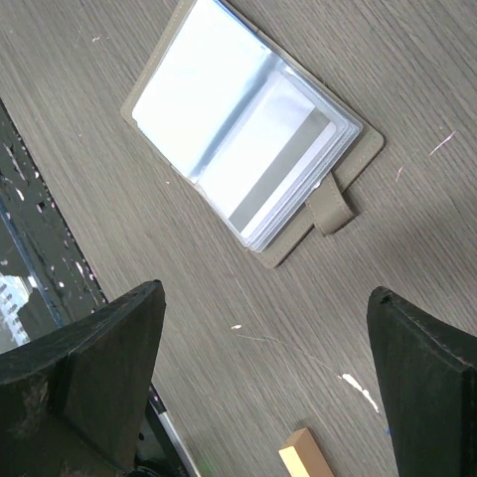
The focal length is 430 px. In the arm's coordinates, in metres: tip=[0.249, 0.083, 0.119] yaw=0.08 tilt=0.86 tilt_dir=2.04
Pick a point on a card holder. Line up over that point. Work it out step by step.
Card holder: pixel (325, 213)
Going straight down, the gripper lands at: (344, 256)
Error right in the image ≈ -0.008 m
Error up in the image ≈ 0.026 m
Image right, in the arm's axes = (cos(yaw), sin(yaw)) = (cos(0.08), sin(0.08)) = (0.997, 0.080)
Image up, in the arm's axes = (-sin(yaw), cos(yaw)) = (-0.080, 0.997)
Move = error right × image right + error up × image up = -0.008 × (0.997, 0.080) + 0.026 × (-0.080, 0.997) = (-0.010, 0.025) m
Goal = tip + move = (0.249, 0.083) + (-0.010, 0.025) = (0.239, 0.108) m
Length of the move = √((-0.010)² + 0.025²) = 0.027 m
Lined up to begin with (within 0.02 m)? 0.027 ≥ 0.02, so no
